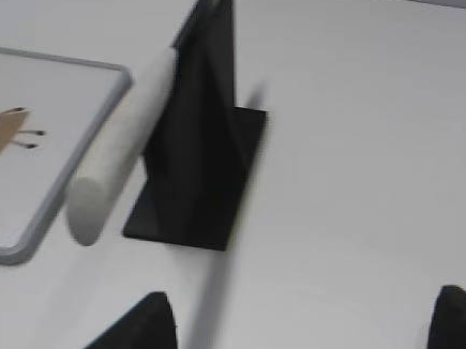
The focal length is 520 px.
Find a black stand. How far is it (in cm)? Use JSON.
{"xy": [200, 151], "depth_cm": 38.2}
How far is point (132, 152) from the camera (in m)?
0.26
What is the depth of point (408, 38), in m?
0.57
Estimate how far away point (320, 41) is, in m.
0.56
